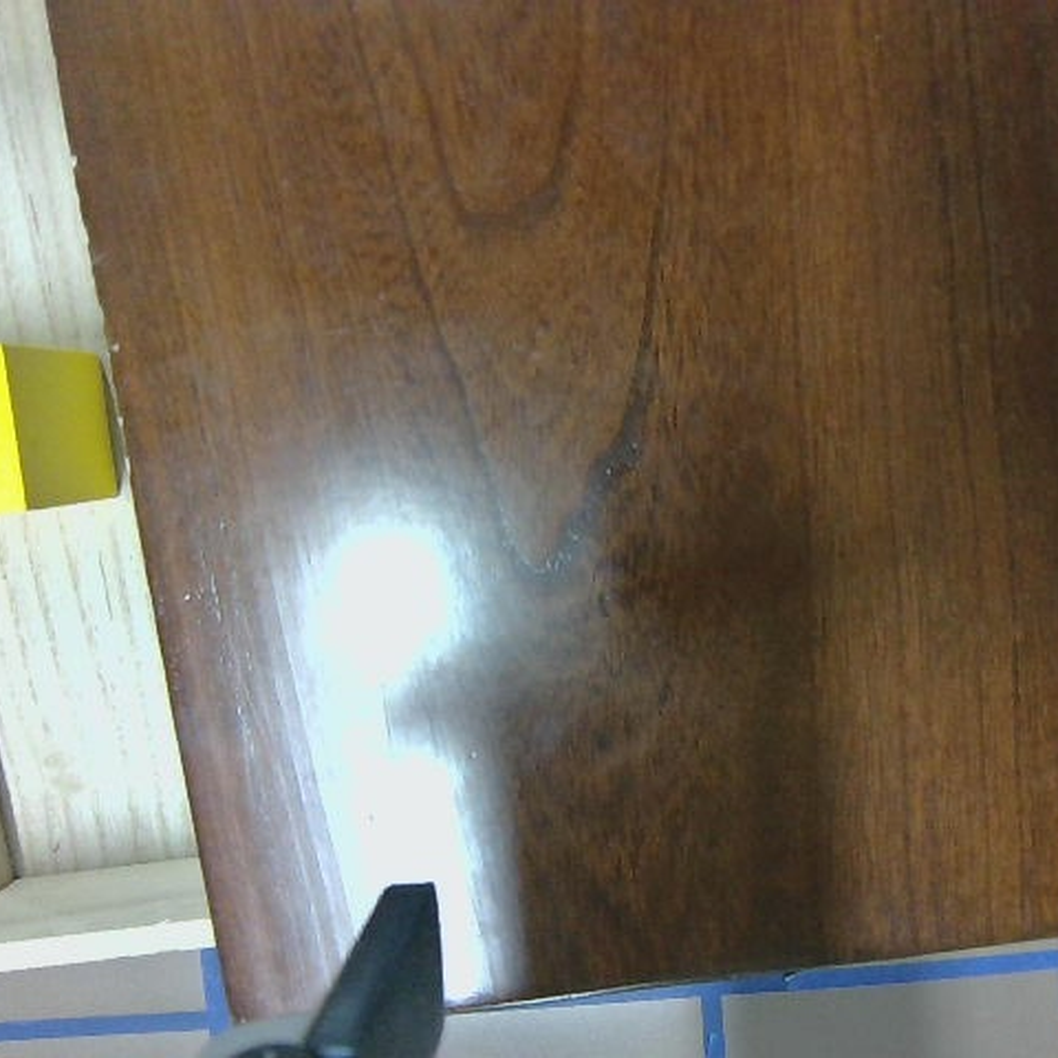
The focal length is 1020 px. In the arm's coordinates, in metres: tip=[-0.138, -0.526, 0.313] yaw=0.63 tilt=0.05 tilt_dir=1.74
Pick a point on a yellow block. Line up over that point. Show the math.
Yellow block: pixel (29, 406)
Where the gripper would land: (706, 721)
Error right in the image ≈ -0.197 m
Error up in the image ≈ 0.089 m
Image right, in the arm's axes = (cos(yaw), sin(yaw)) = (cos(0.63), sin(0.63)) = (0.808, 0.589)
Image up, in the arm's axes = (-sin(yaw), cos(yaw)) = (-0.589, 0.808)
Move = error right · image right + error up · image up = -0.197 · (0.808, 0.589) + 0.089 · (-0.589, 0.808) = (-0.212, -0.044) m
Target = tip + move = (-0.138, -0.526) + (-0.212, -0.044) = (-0.350, -0.570) m
Distance to move = √((-0.212)² + (-0.044)²) = 0.217 m
Lined up before moving (within 0.02 m)? 0.217 ≥ 0.02, so no
